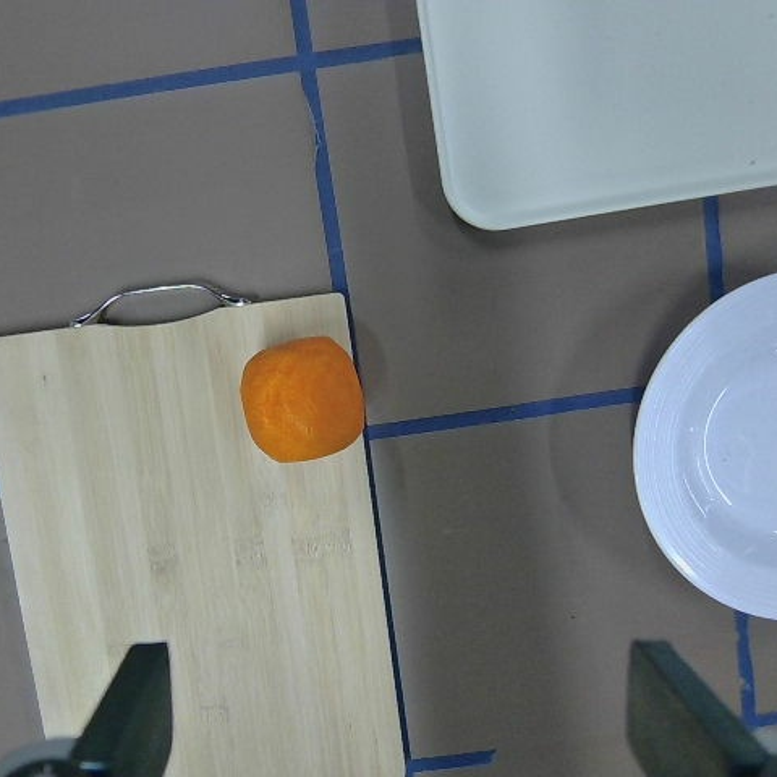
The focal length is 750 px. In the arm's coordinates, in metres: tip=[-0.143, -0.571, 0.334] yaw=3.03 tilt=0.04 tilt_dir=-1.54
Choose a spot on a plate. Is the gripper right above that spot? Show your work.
Plate: pixel (742, 424)
Spot straight below the gripper: (361, 443)
Gap right in the picture ≈ 0.247 m
Gap up in the picture ≈ 0.007 m
Picture right, in the arm's axes = (cos(yaw), sin(yaw)) = (cos(3.03), sin(3.03)) = (-0.994, 0.111)
Picture up, in the arm's axes = (-sin(yaw), cos(yaw)) = (-0.111, -0.994)
Move = gap right · picture right + gap up · picture up = 0.247 · (-0.994, 0.111) + 0.007 · (-0.111, -0.994) = (-0.246, 0.020) m
Goal = tip + move = (-0.143, -0.571) + (-0.246, 0.020) = (-0.389, -0.551) m
Length of the move = √((-0.246)² + 0.020²) = 0.247 m
Lined up (within 0.02 m)? 0.247 ≥ 0.02, so no
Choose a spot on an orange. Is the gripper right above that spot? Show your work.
Orange: pixel (300, 384)
Spot straight below the gripper: (361, 443)
Gap right in the picture ≈ -0.034 m
Gap up in the picture ≈ 0.044 m
Picture right, in the arm's axes = (cos(yaw), sin(yaw)) = (cos(3.03), sin(3.03)) = (-0.994, 0.111)
Picture up, in the arm's axes = (-sin(yaw), cos(yaw)) = (-0.111, -0.994)
Move = gap right · picture right + gap up · picture up = -0.034 · (-0.994, 0.111) + 0.044 · (-0.111, -0.994) = (0.029, -0.048) m
Goal = tip + move = (-0.143, -0.571) + (0.029, -0.048) = (-0.114, -0.619) m
Length of the move = √(0.029² + (-0.048)²) = 0.056 m
Lined up (within 0.02 m)? 0.056 ≥ 0.02, so no
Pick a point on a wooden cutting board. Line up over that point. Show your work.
Wooden cutting board: pixel (156, 530)
Spot straight below the gripper: (361, 443)
Gap right in the picture ≈ -0.136 m
Gap up in the picture ≈ -0.053 m
Picture right, in the arm's axes = (cos(yaw), sin(yaw)) = (cos(3.03), sin(3.03)) = (-0.994, 0.111)
Picture up, in the arm's axes = (-sin(yaw), cos(yaw)) = (-0.111, -0.994)
Move = gap right · picture right + gap up · picture up = -0.136 · (-0.994, 0.111) + (-0.053) · (-0.111, -0.994) = (0.141, 0.038) m
Goal = tip + move = (-0.143, -0.571) + (0.141, 0.038) = (-0.002, -0.533) m
Length of the move = √(0.141² + 0.038²) = 0.146 m
Lined up before the move (within 0.02 m)? 0.146 ≥ 0.02, so no
